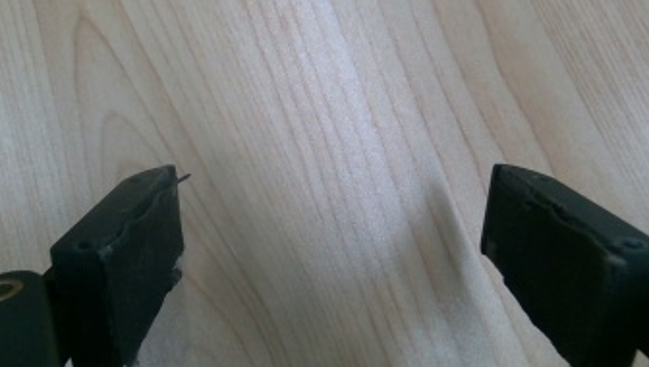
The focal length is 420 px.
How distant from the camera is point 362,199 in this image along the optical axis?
11.9 centimetres

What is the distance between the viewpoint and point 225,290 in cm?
11.1

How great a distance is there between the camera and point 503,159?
126mm

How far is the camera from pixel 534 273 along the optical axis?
8.1 cm

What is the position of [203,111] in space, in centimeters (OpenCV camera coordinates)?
(-3.4, -2.1, 11.7)

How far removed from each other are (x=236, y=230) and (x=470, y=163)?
0.228ft

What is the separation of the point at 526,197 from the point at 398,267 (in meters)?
0.046

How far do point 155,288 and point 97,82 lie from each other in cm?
6.9

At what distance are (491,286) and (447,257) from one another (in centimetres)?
1.5

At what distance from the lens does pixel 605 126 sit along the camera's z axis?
0.428 ft

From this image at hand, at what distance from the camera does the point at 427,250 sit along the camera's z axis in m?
0.119

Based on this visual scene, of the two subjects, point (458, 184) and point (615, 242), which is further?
point (458, 184)

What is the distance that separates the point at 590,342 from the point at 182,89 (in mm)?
108

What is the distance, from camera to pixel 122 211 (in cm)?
7.0

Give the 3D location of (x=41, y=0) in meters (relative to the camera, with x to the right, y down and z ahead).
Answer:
(-0.082, -0.053, 0.115)

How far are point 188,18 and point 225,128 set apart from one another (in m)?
0.035

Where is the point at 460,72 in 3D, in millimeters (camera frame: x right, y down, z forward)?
(41, -33, 127)

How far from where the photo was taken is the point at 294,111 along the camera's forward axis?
12.0 cm

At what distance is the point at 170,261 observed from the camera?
86mm

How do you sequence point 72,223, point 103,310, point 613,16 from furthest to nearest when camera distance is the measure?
point 613,16 > point 72,223 > point 103,310

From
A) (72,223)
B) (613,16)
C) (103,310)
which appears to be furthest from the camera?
(613,16)

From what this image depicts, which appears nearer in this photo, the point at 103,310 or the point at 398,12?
the point at 103,310

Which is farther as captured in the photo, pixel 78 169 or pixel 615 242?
pixel 78 169
